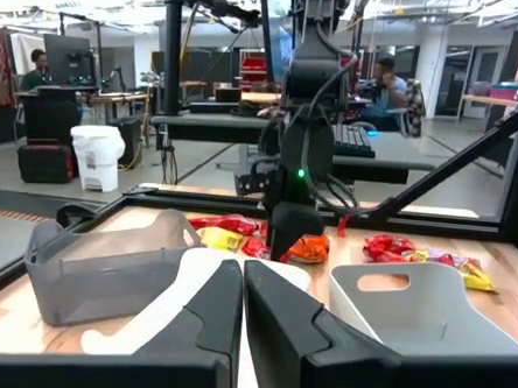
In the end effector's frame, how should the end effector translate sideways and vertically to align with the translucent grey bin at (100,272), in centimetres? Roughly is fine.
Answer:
Aligning the claw with the translucent grey bin at (100,272) in the gripper frame takes 13 cm left and 15 cm down.
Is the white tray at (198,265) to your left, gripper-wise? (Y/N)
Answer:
Y
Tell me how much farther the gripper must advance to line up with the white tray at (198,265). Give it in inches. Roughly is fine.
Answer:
About 11 in, forward only.
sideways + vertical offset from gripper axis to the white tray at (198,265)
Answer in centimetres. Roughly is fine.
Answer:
The sideways and vertical offset from the gripper's axis to the white tray at (198,265) is 2 cm left and 15 cm down.
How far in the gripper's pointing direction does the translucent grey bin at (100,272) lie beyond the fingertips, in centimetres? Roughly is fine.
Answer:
Approximately 26 cm.
